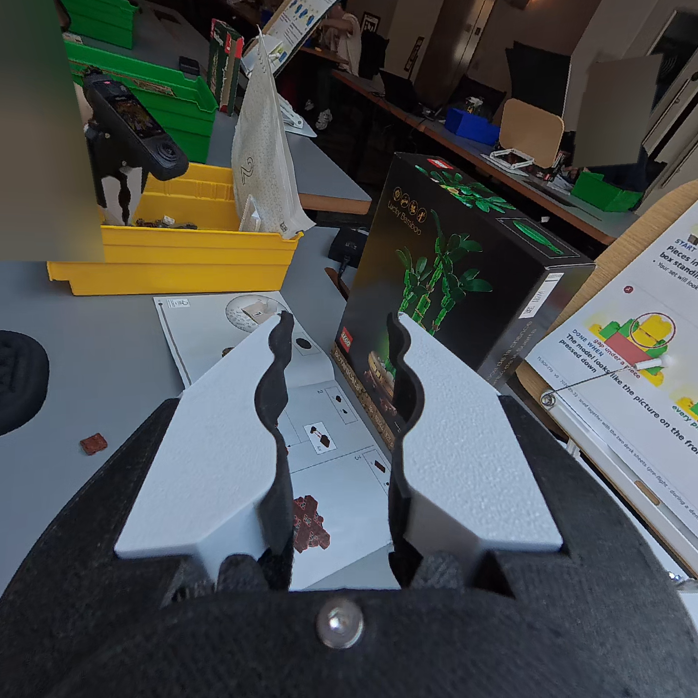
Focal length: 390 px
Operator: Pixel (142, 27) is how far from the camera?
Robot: 1538 mm
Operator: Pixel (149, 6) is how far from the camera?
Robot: 1992 mm
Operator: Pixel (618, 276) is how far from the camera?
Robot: 350 mm
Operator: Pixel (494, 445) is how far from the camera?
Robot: 81 mm
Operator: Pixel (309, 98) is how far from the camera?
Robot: 3921 mm
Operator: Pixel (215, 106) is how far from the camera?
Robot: 679 mm
